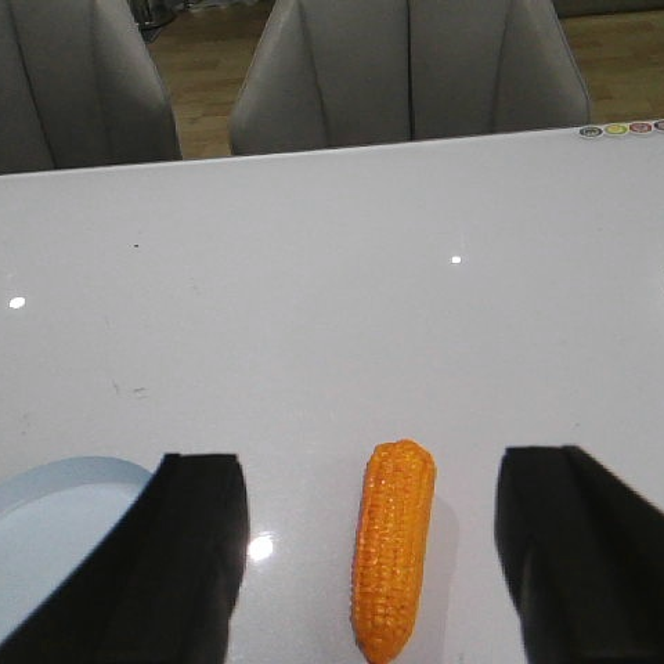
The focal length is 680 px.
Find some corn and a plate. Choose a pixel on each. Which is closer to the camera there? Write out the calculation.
Corn: at (401, 471), depth ≈ 42.9 cm
Plate: at (32, 529), depth ≈ 47.7 cm
Comparison: 42.9 < 47.7
Answer: corn
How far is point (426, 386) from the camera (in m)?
0.540
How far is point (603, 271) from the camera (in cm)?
62.2
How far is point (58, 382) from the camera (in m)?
0.587
